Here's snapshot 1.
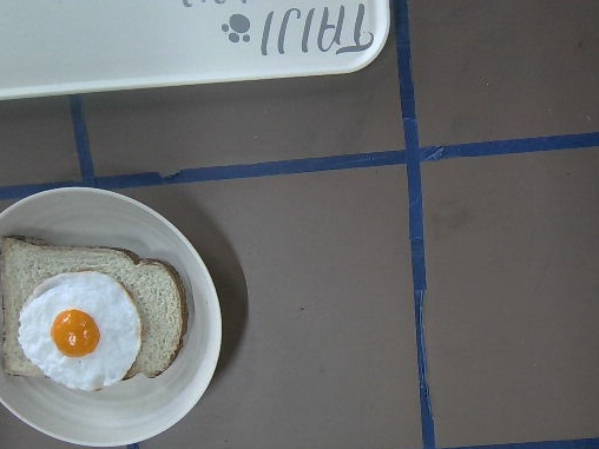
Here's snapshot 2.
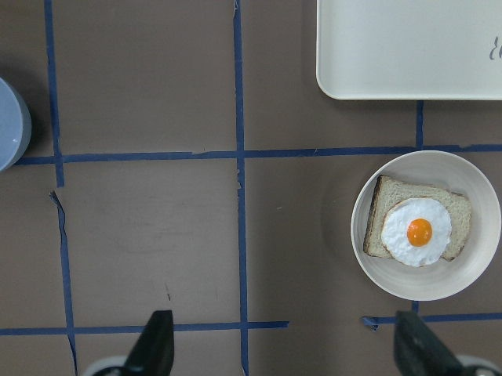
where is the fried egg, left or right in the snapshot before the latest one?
Left.
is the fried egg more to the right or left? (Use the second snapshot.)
Right.
